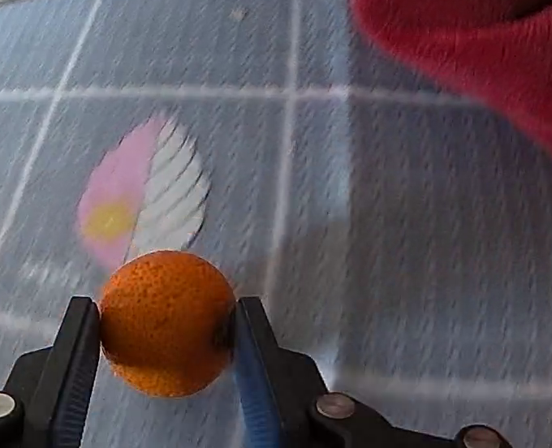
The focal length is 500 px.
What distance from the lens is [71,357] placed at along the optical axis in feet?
0.296

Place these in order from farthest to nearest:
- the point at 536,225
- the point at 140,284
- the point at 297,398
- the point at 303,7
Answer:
the point at 303,7 > the point at 536,225 > the point at 140,284 > the point at 297,398

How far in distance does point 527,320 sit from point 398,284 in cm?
4.5

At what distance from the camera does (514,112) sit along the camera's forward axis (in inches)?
5.74

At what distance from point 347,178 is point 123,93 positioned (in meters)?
0.102

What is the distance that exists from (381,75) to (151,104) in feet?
0.310

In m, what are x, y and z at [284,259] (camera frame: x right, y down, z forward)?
(0.003, 0.011, 0.160)

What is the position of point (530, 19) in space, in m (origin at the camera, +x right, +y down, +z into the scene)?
(0.083, -0.059, 0.132)

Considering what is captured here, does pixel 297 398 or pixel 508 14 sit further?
pixel 508 14

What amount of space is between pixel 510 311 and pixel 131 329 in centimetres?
11.3

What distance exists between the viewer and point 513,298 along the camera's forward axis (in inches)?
5.74

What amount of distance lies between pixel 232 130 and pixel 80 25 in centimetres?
11.3

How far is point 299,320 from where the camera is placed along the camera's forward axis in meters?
0.150

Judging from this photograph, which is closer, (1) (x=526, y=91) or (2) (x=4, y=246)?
(1) (x=526, y=91)

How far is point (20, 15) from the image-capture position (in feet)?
0.783

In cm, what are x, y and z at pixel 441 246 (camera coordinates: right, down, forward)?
(5.4, 0.8, 15.7)

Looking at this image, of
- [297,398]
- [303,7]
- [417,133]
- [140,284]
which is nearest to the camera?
[297,398]

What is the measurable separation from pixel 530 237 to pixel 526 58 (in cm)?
5.8

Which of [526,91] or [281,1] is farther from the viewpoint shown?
[281,1]

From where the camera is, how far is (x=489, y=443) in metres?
0.075

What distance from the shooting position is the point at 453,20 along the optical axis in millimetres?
139

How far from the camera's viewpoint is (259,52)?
0.669 ft

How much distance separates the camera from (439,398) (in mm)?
135
